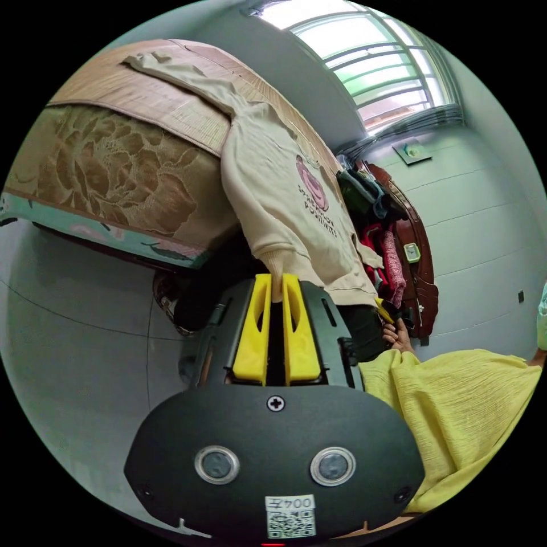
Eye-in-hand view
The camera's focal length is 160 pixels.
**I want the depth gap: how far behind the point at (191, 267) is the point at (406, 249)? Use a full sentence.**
Behind the point at (191, 267), at a greater camera distance, sits the point at (406, 249), by 888 mm.

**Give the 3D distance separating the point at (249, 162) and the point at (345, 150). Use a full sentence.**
distance from the point at (249, 162) to the point at (345, 150) is roughly 2586 mm

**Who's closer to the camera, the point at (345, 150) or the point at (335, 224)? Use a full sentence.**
The point at (345, 150) and the point at (335, 224) differ in depth, and the closer of them is the point at (335, 224).

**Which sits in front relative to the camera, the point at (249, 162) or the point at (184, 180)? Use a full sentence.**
Comparing how far the point at (249, 162) and the point at (184, 180) are from the camera, the nearer is the point at (184, 180).

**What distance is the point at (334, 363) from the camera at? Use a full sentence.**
The estimated depth of the point at (334, 363) from the camera is 64 mm.

